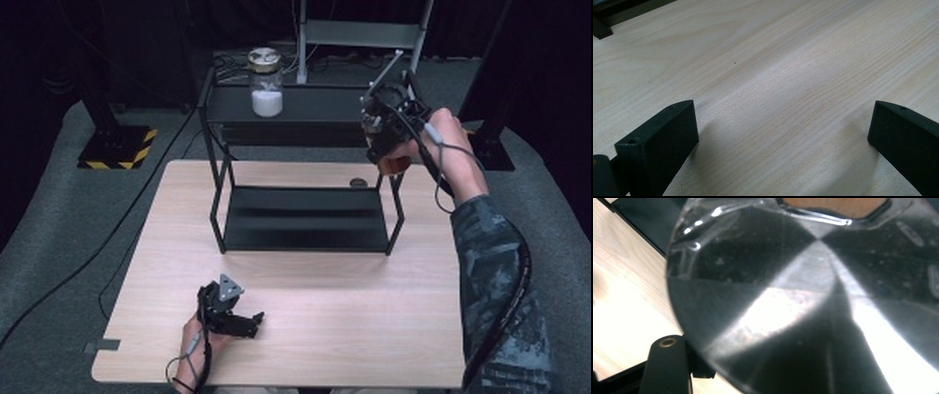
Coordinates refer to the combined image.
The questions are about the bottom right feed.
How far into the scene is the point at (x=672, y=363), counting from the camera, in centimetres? 7 cm.
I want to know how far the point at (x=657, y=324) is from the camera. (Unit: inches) Roughly 17 in.
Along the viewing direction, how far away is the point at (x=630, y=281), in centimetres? Depth: 42 cm.
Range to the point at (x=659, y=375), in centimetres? 6 cm.
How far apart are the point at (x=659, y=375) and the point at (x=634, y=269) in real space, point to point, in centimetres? Just about 47 cm.
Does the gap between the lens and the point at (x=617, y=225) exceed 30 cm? Yep.
